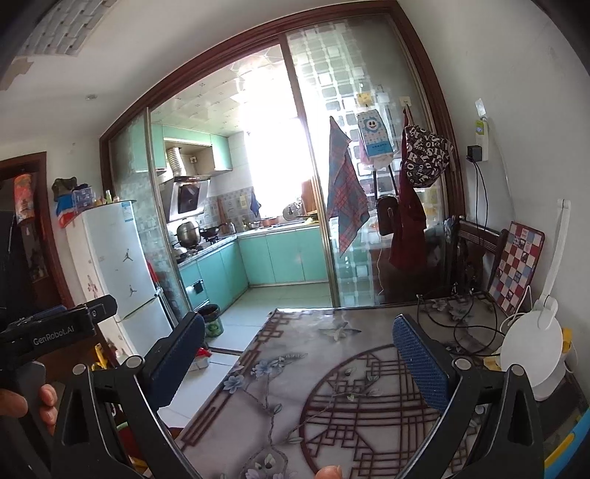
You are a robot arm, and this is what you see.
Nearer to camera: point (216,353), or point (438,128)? Point (438,128)
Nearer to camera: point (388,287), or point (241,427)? Point (241,427)
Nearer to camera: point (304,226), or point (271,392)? Point (271,392)
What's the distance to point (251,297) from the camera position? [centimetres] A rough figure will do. 278 cm
